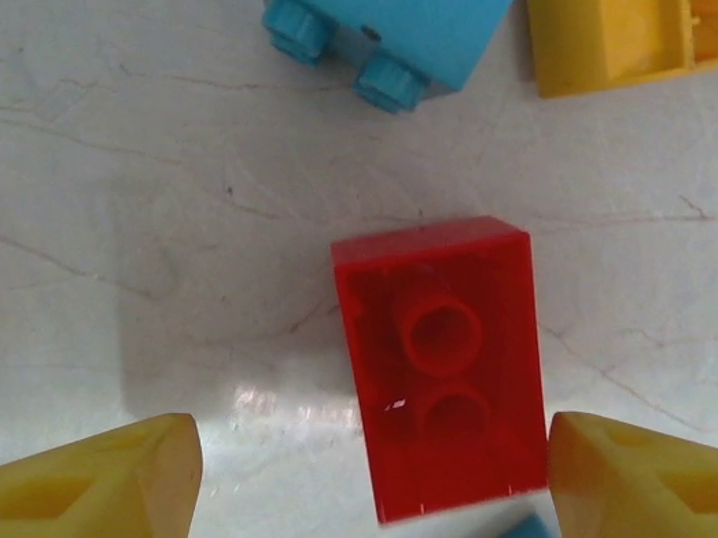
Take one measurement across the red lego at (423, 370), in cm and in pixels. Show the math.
True size ≈ 3.1 cm
Opposite edges: (355, 383), (538, 350)
Apparent size = √((538 − 355)² + (383 − 350)²) = 186 px
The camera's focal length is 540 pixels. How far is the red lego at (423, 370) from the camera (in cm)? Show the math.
Distance = focal length × true size / apparent size = 540 × 3.1 / 186 = 9.0 cm
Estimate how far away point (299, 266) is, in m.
0.11
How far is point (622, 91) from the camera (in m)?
0.11
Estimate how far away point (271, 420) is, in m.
0.11
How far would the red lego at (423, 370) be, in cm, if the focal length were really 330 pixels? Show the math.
Distance = focal length × true size / apparent size = 330 × 3.1 / 186 = 5.5 cm
